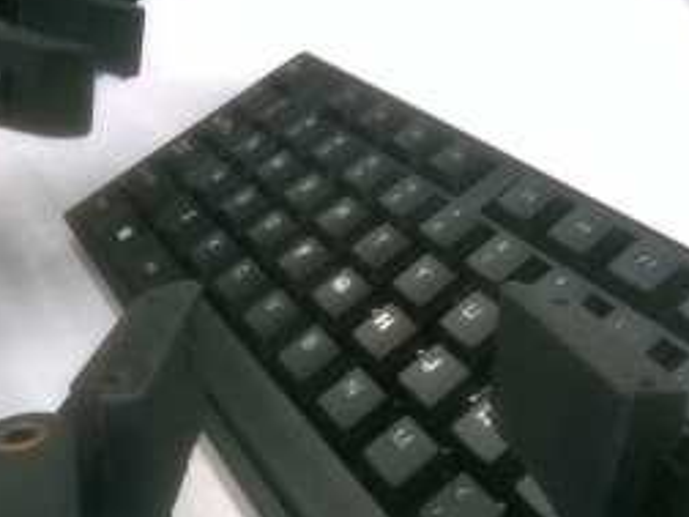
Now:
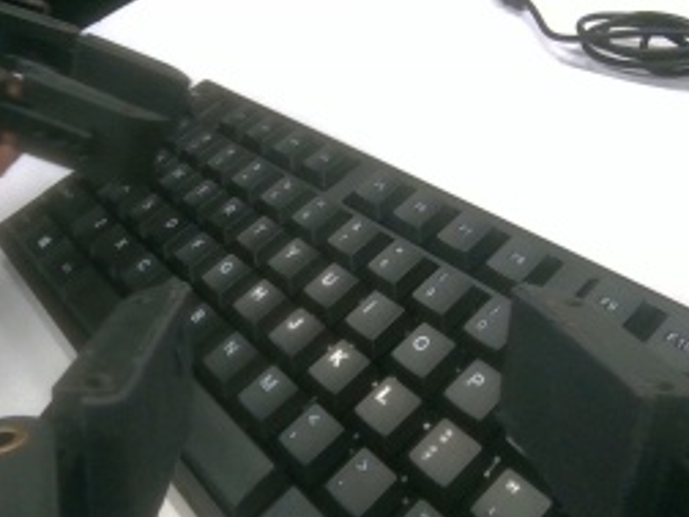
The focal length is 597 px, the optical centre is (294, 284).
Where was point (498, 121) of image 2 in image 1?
[658, 119]
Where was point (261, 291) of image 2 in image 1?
[387, 320]
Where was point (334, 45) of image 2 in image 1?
[447, 16]
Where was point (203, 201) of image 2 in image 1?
[309, 200]
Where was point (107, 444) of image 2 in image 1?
on the gripper
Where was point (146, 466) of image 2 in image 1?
on the gripper
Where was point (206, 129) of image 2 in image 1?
[307, 113]
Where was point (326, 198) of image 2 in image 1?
[460, 207]
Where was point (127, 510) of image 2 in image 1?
on the gripper
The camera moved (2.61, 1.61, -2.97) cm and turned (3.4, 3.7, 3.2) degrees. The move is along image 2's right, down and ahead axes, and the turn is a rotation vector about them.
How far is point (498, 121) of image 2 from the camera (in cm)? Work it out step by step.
In image 1: (658, 119)
Lens distortion: small
Corrected for the turn = (658, 119) rotated by (-3.4, -3.7, -3.2) degrees = (594, 144)
Parallax in x = 594 - 498 = 96 px
Pixels from centre = 594 - 294 = 300 px
Depth = (focal length * move right - pixels from centre * move ahead) / parallax = (597 * 2.61 - 300 * (-2.97)) / 96 = (1558.17 - (-891)) / 96 = 2449.17 / 96 = 25.5 cm
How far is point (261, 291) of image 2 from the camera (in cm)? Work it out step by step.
In image 1: (387, 320)
Lens distortion: small
Corrected for the turn = (387, 320) rotated by (-3.4, -3.7, -3.2) degrees = (351, 351)
Parallax in x = 351 - 261 = 90 px
Pixels from centre = 351 - 294 = 57 px
Depth = (focal length * move right - pixels from centre * move ahead) / parallax = (597 * 2.61 - 57 * (-2.97)) / 90 = (1558.17 - (-169.29)) / 90 = 1727.46 / 90 = 19.2 cm
